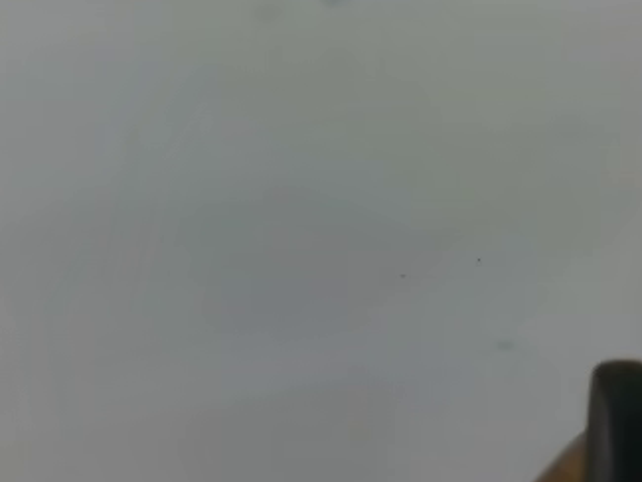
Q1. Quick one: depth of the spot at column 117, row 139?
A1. About 521 mm from the camera.

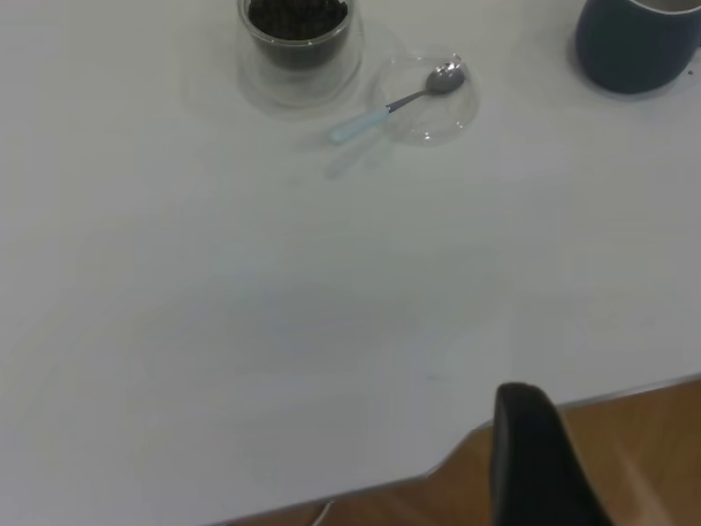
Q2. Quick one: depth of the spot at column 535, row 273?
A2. About 513 mm from the camera.

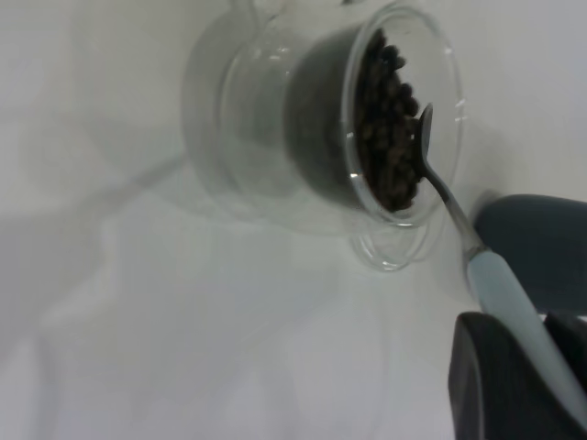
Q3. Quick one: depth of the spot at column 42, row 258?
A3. About 208 mm from the camera.

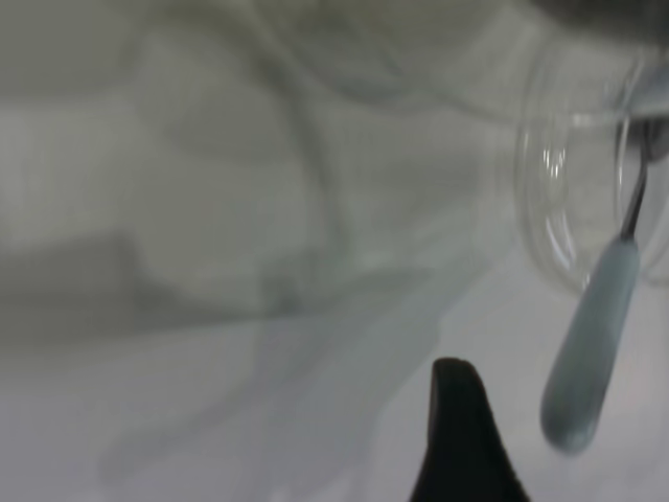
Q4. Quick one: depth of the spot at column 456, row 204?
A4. About 186 mm from the camera.

